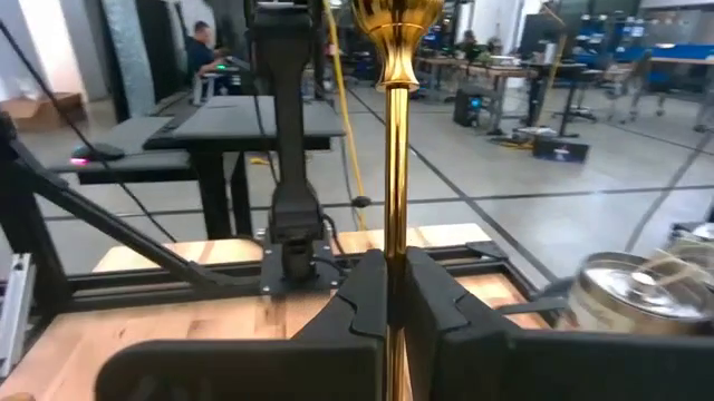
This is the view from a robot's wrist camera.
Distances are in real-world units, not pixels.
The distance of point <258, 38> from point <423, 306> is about 0.45 m.
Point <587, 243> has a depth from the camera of 2.41 m.
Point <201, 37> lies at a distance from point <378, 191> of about 3.11 m.
